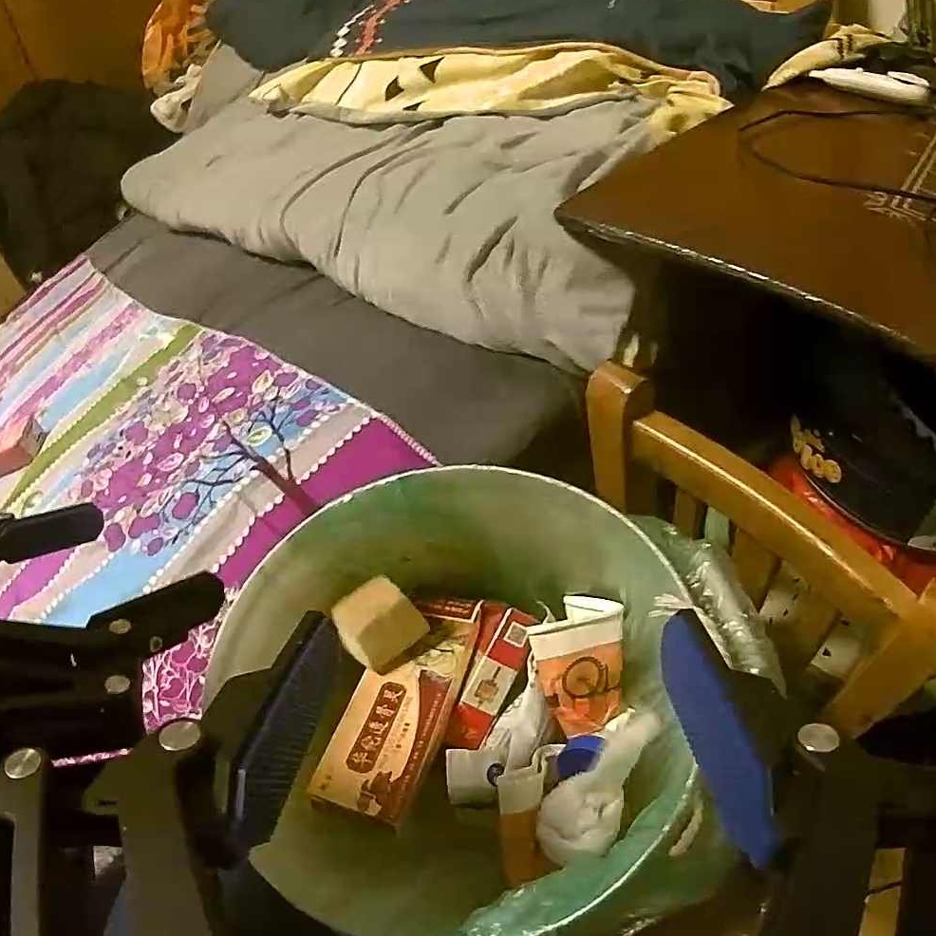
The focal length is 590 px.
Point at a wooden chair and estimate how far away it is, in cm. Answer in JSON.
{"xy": [765, 505], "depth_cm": 27.8}
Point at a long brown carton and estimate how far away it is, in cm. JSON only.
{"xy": [385, 733], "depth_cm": 29.1}
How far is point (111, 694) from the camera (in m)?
0.112
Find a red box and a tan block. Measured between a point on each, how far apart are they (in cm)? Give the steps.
Red box: at (495, 676), depth ≈ 32.0 cm
Tan block: at (381, 624), depth ≈ 31.8 cm
Gap in the image plane ≈ 7.1 cm
Depth gap = 32.0 - 31.8 = 0.2 cm
Total distance = √(gap in the image plane² + depth gap²) = √(7.1² + 0.2²) = 7.1 cm
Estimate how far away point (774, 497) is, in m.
0.278
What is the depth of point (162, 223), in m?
1.068
